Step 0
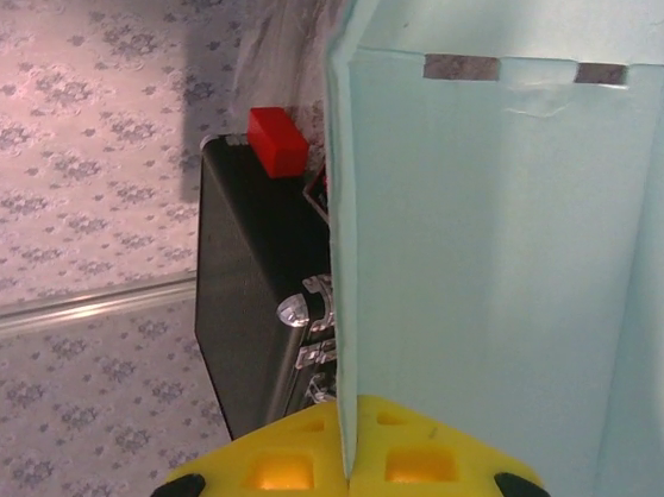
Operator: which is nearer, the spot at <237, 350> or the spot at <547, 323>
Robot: The spot at <547, 323>
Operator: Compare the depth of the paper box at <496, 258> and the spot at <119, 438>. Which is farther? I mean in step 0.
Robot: The spot at <119, 438>
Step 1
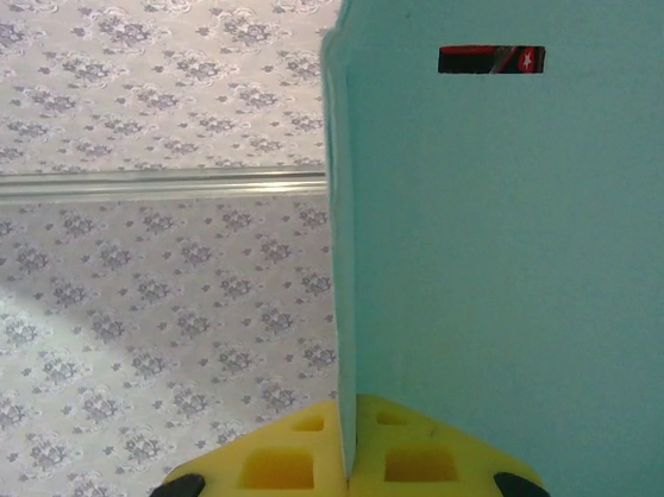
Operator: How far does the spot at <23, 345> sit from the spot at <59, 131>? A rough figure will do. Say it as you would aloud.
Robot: Thirty-three centimetres
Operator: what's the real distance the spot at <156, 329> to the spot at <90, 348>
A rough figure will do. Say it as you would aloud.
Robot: Ten centimetres
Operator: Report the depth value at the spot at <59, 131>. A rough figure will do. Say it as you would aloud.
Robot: Sixty-six centimetres
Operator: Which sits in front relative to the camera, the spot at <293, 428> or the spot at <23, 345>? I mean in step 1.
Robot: The spot at <293, 428>
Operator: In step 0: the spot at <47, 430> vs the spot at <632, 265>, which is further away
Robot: The spot at <47, 430>
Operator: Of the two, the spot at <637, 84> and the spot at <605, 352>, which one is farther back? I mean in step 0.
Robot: The spot at <605, 352>
